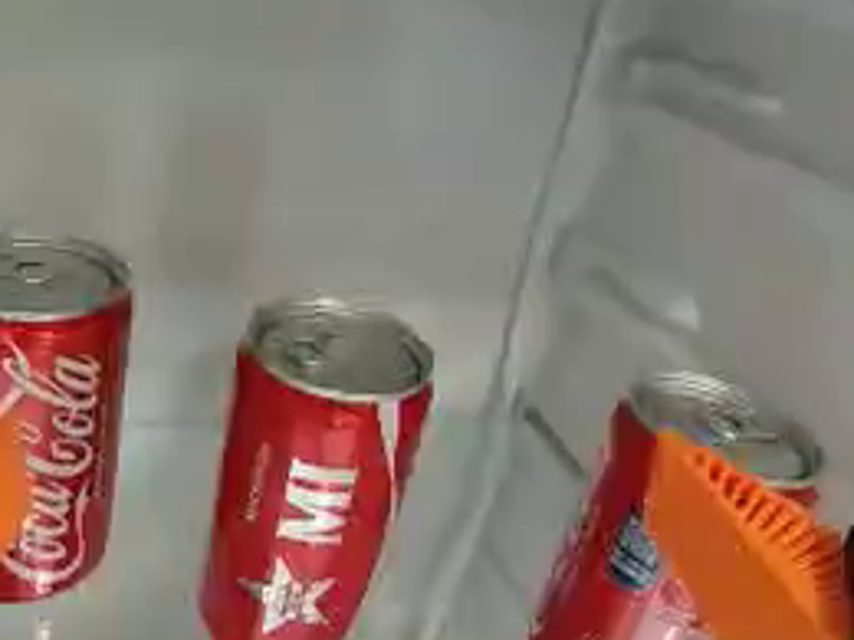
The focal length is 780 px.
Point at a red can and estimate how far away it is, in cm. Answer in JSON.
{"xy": [27, 316], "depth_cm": 20.5}
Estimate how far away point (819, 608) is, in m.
0.12
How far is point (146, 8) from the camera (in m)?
0.29
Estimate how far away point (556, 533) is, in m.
0.38
